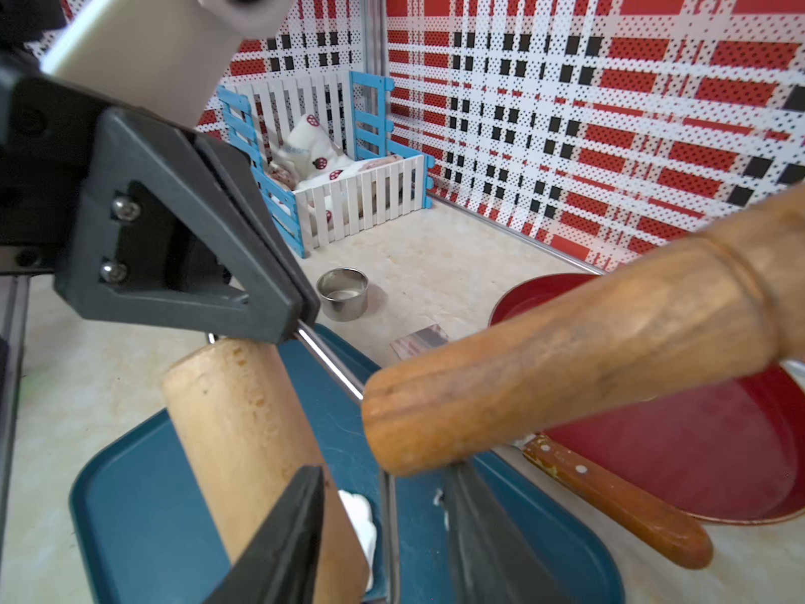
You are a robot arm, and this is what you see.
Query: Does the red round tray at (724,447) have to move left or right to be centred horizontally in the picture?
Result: left
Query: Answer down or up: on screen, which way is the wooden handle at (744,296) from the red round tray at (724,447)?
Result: up
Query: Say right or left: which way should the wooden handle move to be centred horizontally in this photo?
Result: left
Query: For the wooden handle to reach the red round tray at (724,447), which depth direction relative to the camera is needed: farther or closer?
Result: farther
